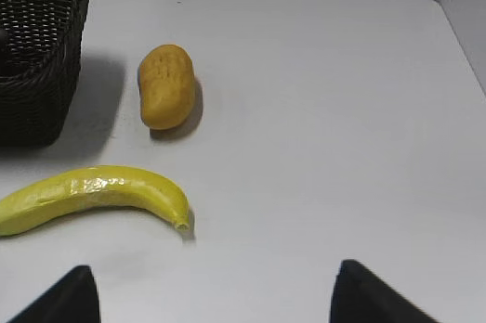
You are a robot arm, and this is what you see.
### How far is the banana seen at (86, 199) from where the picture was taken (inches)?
About 16.5in

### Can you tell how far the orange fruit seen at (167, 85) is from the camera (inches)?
About 19.1in

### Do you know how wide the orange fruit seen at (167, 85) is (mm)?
About 62mm

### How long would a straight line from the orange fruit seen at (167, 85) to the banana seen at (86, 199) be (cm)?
About 15.3cm

